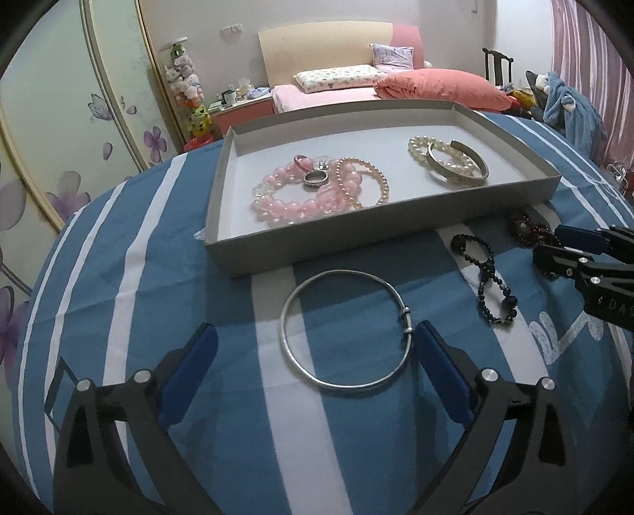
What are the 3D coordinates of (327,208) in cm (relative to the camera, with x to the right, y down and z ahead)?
(0.8, -3.5, 16.7)

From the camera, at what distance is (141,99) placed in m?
1.057

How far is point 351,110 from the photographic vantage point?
10.40 inches

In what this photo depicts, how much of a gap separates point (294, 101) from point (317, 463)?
5.364ft

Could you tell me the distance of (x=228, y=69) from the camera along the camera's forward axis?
1.452m

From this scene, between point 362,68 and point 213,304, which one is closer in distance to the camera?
point 213,304

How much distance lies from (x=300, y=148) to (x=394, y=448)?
0.272m

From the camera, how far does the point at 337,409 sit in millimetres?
98

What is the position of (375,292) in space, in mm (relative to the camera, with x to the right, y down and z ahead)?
(33, 19, 133)

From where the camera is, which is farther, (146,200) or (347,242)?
(146,200)

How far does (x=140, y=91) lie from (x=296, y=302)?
188.1cm

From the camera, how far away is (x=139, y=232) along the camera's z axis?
7.97 inches

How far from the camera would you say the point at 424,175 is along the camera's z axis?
0.196 meters

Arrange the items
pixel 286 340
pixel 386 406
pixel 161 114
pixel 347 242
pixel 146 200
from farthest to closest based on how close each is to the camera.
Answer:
1. pixel 161 114
2. pixel 146 200
3. pixel 347 242
4. pixel 286 340
5. pixel 386 406

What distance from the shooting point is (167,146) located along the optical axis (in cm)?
146.1

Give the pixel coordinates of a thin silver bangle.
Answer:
(344, 329)

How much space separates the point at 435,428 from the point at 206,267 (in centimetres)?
17.0

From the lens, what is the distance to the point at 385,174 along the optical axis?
7.94 inches
